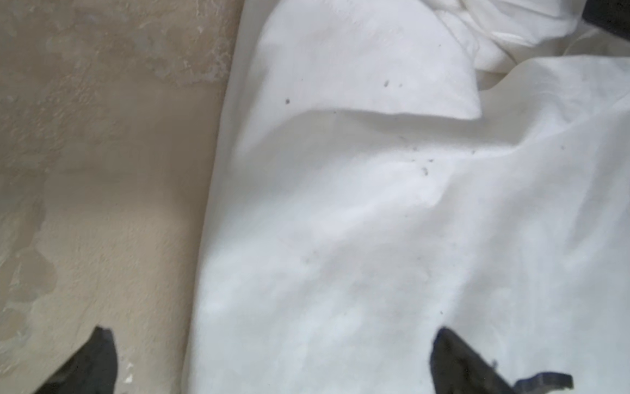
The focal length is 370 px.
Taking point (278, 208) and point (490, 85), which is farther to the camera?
point (490, 85)

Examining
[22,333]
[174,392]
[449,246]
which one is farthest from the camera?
[449,246]

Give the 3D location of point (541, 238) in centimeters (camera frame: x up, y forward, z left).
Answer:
(-2.0, 23.2, -12.8)

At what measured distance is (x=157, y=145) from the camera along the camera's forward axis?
0.158 meters

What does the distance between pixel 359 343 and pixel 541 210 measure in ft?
0.457

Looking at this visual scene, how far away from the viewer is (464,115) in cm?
19.9

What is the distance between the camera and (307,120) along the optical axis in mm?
165

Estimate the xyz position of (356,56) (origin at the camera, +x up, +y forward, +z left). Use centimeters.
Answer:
(6.1, 16.5, -1.8)

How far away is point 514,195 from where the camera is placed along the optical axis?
0.758ft

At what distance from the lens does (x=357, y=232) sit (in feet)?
0.598

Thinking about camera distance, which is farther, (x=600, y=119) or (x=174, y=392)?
(x=600, y=119)

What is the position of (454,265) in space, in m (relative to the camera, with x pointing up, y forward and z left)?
(-0.030, 0.200, -0.068)

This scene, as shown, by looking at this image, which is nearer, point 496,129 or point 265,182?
point 265,182

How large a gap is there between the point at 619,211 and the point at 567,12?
0.393 feet

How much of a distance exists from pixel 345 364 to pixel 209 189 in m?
0.092

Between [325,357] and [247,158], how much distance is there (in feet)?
0.281

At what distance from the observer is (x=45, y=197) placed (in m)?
0.143

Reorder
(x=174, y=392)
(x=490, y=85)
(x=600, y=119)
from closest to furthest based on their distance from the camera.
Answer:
(x=174, y=392), (x=490, y=85), (x=600, y=119)

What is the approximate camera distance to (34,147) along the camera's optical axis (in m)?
0.140

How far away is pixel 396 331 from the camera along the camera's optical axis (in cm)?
18.0

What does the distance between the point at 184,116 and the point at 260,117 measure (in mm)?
37

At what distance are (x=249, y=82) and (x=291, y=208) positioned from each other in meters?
0.056

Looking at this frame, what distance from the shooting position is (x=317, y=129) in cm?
16.6
